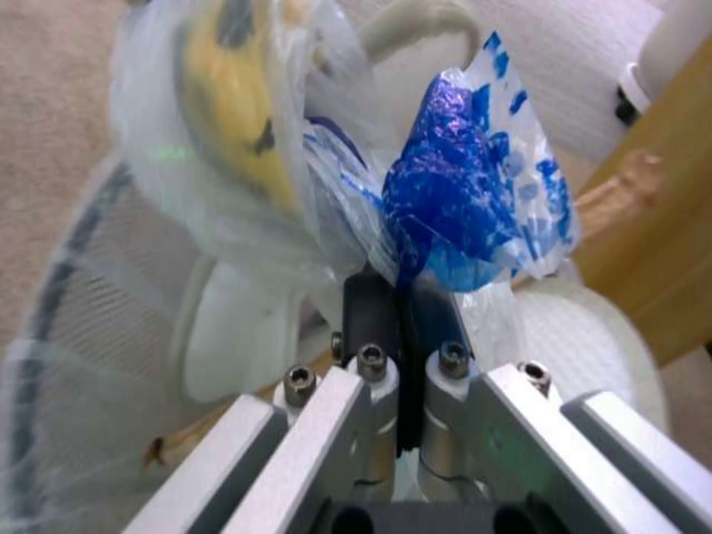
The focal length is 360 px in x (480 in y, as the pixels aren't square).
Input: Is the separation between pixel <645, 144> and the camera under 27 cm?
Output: no
